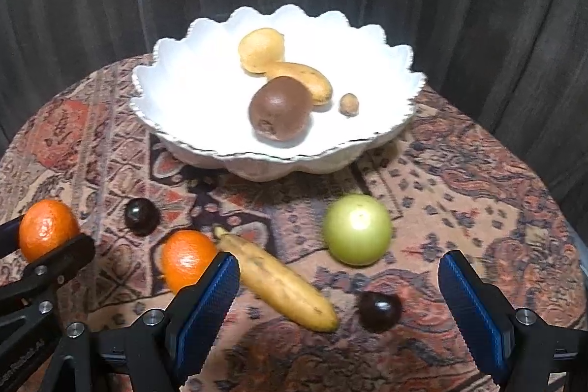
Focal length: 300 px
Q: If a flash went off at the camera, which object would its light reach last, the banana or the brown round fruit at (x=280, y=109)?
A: the brown round fruit
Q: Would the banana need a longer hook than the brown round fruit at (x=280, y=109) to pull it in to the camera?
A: no
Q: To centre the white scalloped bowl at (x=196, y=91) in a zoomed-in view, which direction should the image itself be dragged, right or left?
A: right
